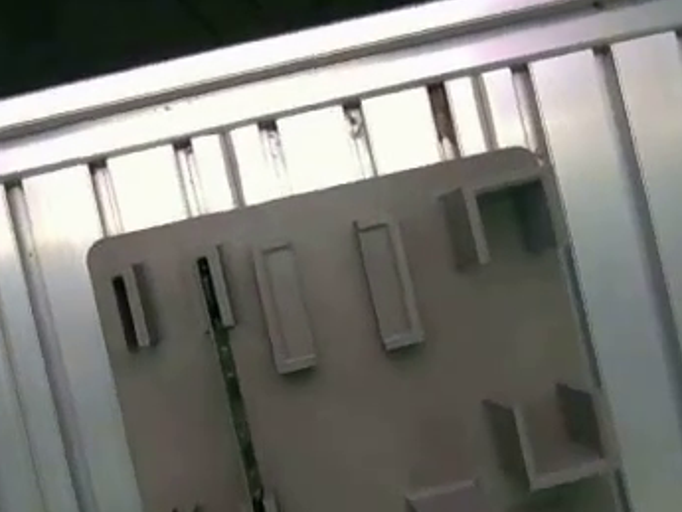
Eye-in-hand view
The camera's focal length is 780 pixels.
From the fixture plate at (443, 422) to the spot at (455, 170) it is 0.112 metres.
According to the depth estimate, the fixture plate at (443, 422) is 0.352 metres from the camera.
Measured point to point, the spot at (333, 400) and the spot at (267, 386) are 0.030 metres apart.
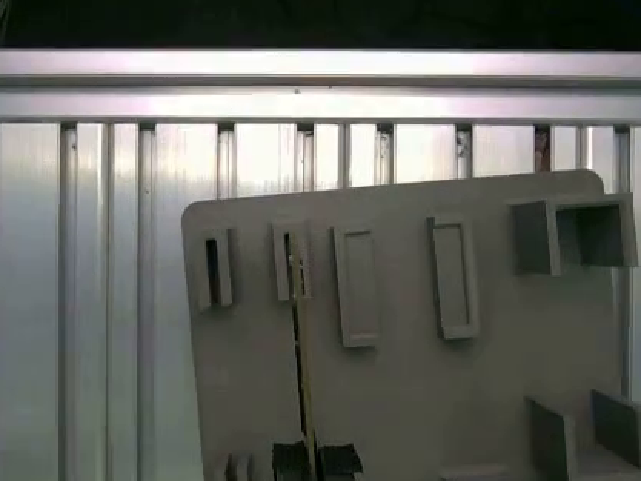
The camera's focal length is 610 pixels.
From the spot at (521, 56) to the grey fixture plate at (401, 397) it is 0.180 metres.
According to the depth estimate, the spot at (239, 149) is 0.304 metres from the camera.
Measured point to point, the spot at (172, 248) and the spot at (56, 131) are 0.084 metres apart.
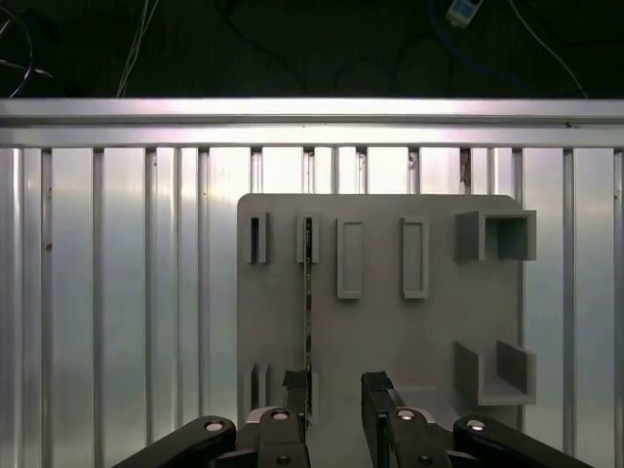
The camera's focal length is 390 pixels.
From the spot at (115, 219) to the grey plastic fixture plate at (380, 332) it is 0.216 metres.
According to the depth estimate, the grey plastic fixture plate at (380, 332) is 0.282 metres from the camera.
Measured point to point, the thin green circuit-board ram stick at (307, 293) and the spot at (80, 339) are 0.177 metres apart.
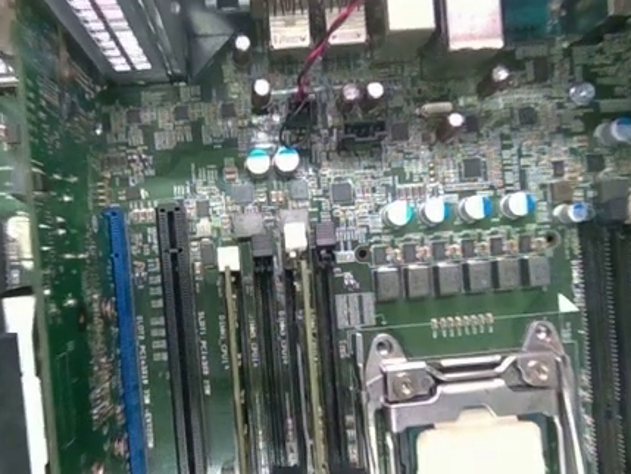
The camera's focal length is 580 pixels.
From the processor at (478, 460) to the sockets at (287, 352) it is 0.074 metres.
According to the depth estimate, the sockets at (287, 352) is 0.196 metres from the camera.
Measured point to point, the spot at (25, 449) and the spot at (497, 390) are 0.147 metres apart.
